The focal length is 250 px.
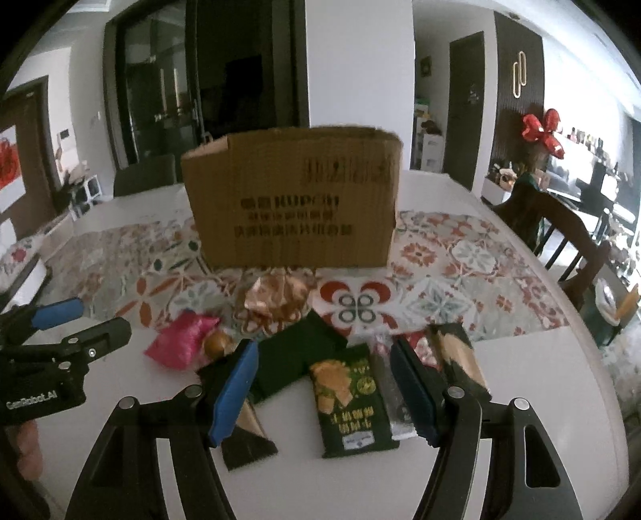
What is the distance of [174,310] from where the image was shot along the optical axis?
0.811 feet

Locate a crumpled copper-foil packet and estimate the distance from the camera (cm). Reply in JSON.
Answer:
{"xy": [277, 301], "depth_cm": 22.4}

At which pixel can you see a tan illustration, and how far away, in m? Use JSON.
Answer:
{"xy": [460, 362], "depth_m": 0.174}

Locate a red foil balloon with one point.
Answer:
(542,128)

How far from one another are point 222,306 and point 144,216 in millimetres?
461

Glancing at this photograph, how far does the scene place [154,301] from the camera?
0.849 feet

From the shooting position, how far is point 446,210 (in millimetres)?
432

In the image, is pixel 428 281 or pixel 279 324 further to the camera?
pixel 428 281

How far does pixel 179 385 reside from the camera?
17.6 centimetres

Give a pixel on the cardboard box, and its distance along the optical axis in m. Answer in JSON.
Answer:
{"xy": [294, 199], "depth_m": 0.238}

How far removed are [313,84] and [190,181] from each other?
1254mm

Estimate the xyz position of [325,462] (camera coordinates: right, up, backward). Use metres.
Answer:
(0.001, -0.127, -0.133)

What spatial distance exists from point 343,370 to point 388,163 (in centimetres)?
18.5

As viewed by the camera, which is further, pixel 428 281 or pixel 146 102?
pixel 146 102

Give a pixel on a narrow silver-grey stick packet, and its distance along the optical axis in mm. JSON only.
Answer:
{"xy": [390, 395], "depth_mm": 157}

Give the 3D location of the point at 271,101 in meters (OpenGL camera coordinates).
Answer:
(-0.337, 1.112, -1.265)

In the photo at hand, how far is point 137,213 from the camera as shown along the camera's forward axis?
524 mm

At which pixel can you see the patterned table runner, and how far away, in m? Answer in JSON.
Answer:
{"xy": [440, 280], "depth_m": 0.275}

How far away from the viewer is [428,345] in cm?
18.6

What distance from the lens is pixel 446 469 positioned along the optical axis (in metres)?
0.041

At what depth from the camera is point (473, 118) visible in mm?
2032

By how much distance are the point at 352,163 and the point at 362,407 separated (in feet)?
0.670

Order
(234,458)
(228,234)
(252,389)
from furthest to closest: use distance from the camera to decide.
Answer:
(228,234) → (252,389) → (234,458)
